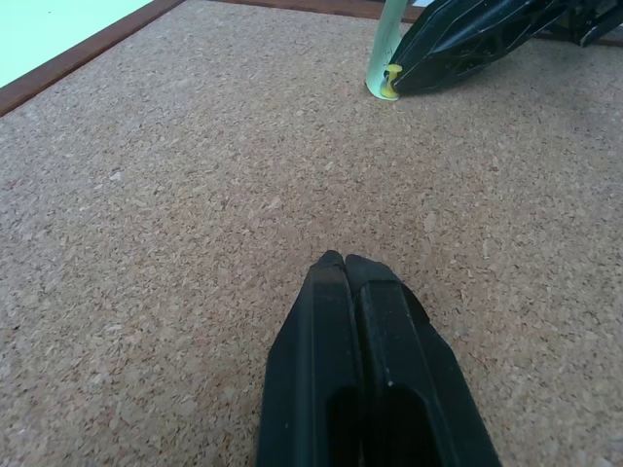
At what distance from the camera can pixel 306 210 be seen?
0.409ft

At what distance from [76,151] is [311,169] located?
0.096m

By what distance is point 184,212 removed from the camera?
0.127 metres

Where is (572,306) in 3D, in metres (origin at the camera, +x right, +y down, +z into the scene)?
(0.068, 0.018, 0.099)

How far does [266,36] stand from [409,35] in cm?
9.0

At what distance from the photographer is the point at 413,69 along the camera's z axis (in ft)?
0.504

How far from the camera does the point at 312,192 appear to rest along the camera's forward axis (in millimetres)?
130

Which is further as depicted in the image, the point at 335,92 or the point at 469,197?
the point at 335,92

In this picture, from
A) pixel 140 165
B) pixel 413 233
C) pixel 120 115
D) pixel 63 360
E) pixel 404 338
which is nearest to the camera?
pixel 404 338

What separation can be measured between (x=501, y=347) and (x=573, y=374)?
1.6cm

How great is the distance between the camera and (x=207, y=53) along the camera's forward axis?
201 millimetres

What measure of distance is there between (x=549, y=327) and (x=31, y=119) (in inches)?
8.39

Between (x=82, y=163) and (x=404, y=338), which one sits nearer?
(x=404, y=338)

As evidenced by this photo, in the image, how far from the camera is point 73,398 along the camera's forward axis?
0.090 meters

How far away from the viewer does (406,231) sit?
11.7cm

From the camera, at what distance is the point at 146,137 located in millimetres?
155

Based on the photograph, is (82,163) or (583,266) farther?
(82,163)

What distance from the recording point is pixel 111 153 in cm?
14.9

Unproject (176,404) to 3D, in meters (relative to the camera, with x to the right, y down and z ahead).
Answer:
(-0.031, 0.039, 0.088)

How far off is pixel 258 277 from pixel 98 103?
12.8cm

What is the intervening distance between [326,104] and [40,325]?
0.129 metres

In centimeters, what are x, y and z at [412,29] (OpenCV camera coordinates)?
(4.1, -8.5, 15.5)

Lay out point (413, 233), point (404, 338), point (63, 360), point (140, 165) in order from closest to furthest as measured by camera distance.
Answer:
point (404, 338) < point (63, 360) < point (413, 233) < point (140, 165)
